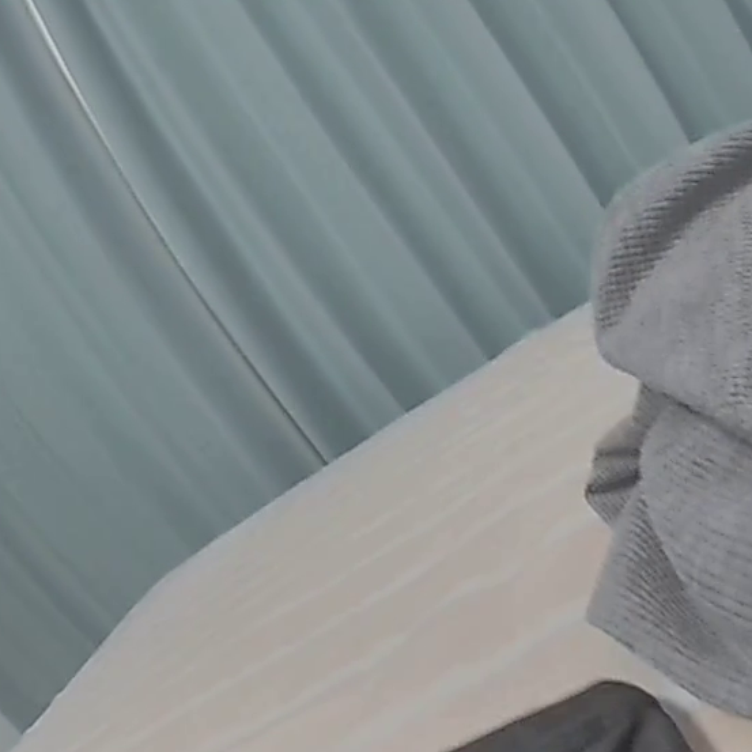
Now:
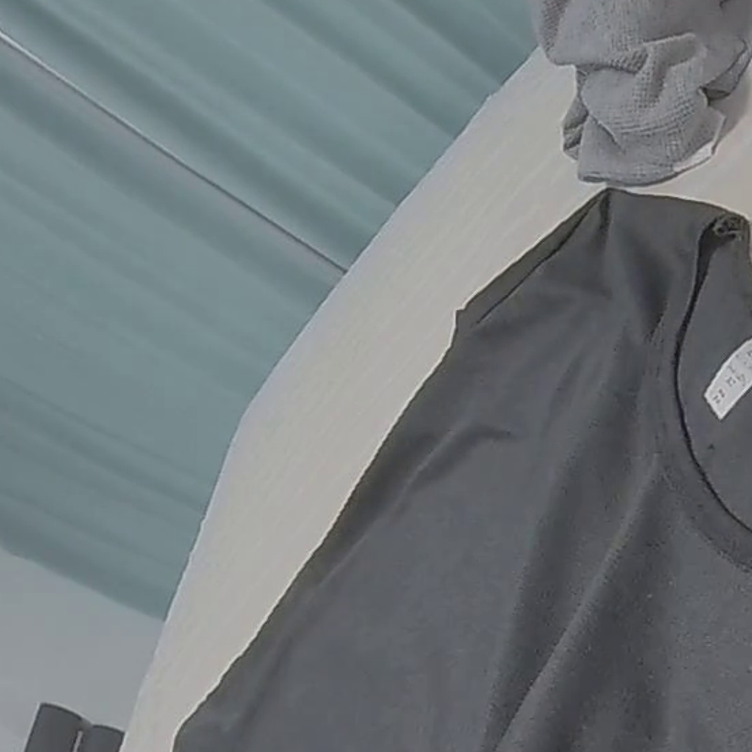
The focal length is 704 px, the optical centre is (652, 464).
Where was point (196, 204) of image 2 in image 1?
[199, 333]
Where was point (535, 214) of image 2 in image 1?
[510, 582]
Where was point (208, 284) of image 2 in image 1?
[183, 421]
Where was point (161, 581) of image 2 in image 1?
[37, 698]
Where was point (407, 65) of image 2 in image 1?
[464, 267]
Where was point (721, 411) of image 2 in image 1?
out of view
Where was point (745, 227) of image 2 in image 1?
out of view
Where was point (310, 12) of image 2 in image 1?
[382, 176]
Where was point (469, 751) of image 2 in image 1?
out of view
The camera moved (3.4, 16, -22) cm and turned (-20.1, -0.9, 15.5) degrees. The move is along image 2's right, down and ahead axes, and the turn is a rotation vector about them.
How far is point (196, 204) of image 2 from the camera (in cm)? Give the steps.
Match in image 1: (199, 333)
Lens distortion: too large to triangulate
Depth ~ 144.1 cm
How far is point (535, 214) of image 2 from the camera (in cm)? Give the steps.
Match in image 1: (510, 582)
Lens distortion: too large to triangulate
Depth ~ 54.0 cm
